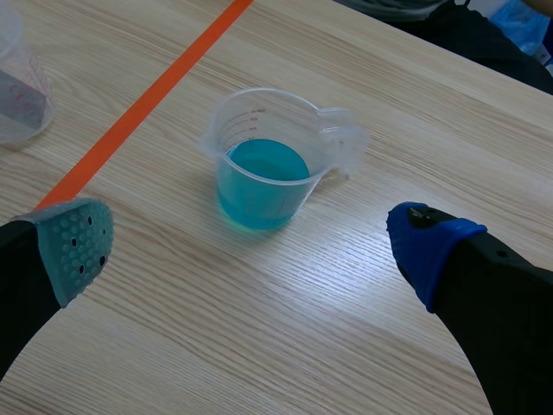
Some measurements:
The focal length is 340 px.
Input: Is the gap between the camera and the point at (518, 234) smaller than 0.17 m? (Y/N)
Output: N
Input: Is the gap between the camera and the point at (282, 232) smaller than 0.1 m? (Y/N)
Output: N
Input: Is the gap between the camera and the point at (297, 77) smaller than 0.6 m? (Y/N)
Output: Y
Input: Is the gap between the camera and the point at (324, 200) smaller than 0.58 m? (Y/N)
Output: Y
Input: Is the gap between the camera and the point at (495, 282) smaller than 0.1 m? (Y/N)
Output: Y
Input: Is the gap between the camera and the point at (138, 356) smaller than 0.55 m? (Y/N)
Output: Y
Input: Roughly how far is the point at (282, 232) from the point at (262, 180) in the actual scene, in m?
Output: My estimate is 0.086 m.
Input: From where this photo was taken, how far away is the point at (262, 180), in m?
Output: Close to 0.231 m.
